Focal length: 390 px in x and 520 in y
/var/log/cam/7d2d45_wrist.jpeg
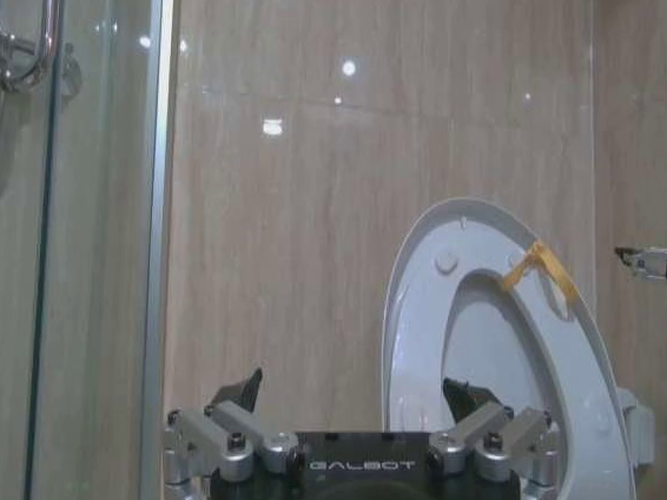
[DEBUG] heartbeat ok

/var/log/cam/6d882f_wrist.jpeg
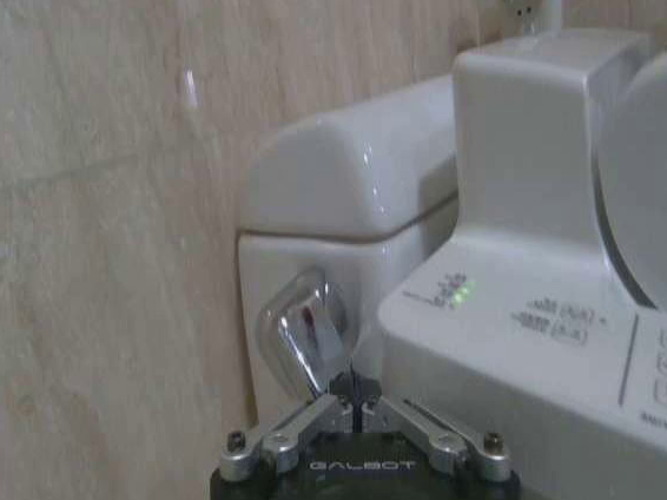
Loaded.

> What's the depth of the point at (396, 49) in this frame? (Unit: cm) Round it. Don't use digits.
fifty-seven centimetres
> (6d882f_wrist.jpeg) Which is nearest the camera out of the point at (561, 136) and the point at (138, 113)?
the point at (561, 136)
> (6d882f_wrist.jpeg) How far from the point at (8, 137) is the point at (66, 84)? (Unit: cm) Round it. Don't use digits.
four centimetres
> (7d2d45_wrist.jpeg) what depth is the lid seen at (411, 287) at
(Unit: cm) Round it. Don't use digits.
sixty-one centimetres
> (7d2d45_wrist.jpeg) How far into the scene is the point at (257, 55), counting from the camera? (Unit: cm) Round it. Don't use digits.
ninety-two centimetres
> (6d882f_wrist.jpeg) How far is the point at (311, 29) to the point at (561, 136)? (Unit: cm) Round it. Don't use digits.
thirty-three centimetres
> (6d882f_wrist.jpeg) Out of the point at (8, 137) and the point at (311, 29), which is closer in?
the point at (8, 137)
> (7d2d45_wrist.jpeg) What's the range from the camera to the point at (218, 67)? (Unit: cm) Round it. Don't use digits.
ninety-one centimetres
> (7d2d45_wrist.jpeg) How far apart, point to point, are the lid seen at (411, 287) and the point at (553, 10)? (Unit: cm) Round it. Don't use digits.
eighty-two centimetres
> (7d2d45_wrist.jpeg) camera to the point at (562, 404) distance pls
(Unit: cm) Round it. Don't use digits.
fifty-eight centimetres
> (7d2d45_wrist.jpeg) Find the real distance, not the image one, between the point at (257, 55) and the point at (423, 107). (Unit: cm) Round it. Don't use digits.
forty-one centimetres
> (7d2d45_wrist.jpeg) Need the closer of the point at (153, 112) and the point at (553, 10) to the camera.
the point at (153, 112)
